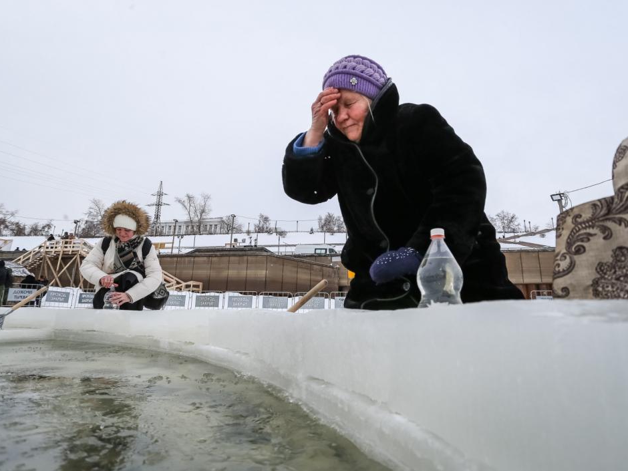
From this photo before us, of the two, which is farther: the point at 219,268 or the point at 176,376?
the point at 219,268

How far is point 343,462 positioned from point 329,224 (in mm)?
60845

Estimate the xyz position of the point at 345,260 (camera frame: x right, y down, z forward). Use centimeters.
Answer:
(17, 14, 210)

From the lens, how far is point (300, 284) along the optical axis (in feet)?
79.7

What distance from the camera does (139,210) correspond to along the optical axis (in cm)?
488

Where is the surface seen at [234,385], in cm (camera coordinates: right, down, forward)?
(-43, 82, 211)

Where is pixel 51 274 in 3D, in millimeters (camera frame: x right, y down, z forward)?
(-15365, 2304, 23148)

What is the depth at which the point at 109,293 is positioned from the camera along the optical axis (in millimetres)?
4506

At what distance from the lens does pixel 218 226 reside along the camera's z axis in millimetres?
74562

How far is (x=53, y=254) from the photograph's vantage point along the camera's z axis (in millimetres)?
23126

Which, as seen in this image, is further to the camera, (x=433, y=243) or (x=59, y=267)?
(x=59, y=267)

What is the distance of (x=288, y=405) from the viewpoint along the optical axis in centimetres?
172

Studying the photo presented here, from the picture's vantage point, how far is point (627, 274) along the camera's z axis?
77 cm

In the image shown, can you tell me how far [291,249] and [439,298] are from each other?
39.3 m

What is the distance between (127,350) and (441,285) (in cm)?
316

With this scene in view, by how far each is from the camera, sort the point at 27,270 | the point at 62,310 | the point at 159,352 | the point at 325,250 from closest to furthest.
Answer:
the point at 159,352, the point at 62,310, the point at 27,270, the point at 325,250

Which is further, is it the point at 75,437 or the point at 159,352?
the point at 159,352

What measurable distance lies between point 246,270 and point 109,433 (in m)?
21.4

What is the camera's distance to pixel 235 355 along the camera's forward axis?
2714 mm

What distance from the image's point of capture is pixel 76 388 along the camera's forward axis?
1890 mm

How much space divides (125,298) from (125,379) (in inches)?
102

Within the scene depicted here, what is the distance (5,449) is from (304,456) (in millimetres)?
823

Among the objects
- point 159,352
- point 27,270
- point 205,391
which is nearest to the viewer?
point 205,391
